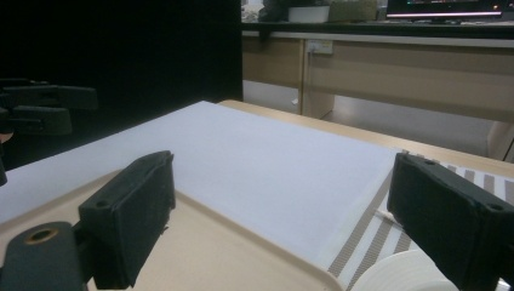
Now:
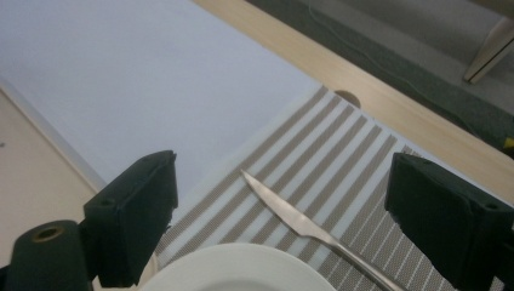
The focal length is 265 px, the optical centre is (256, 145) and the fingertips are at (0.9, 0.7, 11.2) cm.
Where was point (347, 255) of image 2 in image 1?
out of view
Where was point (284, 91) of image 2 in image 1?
[372, 157]
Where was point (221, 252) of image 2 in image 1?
[409, 258]
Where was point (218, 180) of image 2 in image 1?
[356, 217]
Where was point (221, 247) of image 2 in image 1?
[402, 255]
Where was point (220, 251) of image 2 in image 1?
[405, 257]
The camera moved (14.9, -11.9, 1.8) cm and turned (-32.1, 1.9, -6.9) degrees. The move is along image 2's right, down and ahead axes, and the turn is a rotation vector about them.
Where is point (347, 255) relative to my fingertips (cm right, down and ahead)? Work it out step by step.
Match in image 1: out of view, so can't triangulate
Estimated depth ~ 26.4 cm
Right of the camera = (x - centre x) * depth / focal length = (347 - 256) * 26.4 / 265 = 9.1 cm
Down from the camera = (y - centre y) * depth / focal length = (255 - 145) * 26.4 / 265 = 11.0 cm
From the fingertips = (right, down, depth) - fingertips = (9.1, 11.0, 26.4) - (0.9, 0.7, 11.2) = (8.2, 10.3, 15.2) cm
Between the fingers? no
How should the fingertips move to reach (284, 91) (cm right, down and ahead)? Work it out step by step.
Match in image 1: (372, 157)
Lens distortion: small
Corrected for the turn = (372, 157) rotated by (32.1, -1.9, 6.9) degrees = (383, 13)
Parallax in x = 383 - 284 = 99 px
Pixels from centre = 383 - 256 = 127 px
Depth = (focal length * move right - pixels from centre * move ahead) / parallax = (265 * 14.9 - 127 * 1.8) / 99 = (3948.5 - 228.6) / 99 = 3719.9 / 99 = 37.6 cm
Right of the camera = (x - centre x) * depth / focal length = (284 - 256) * 37.6 / 265 = 4.0 cm
Down from the camera = (y - centre y) * depth / focal length = (91 - 145) * 37.6 / 265 = -7.7 cm
From the fingertips = (right, down, depth) - fingertips = (4.0, -7.7, 37.6) - (0.9, 0.7, 11.2) = (3.1, -8.4, 26.4) cm
Between the fingers? no
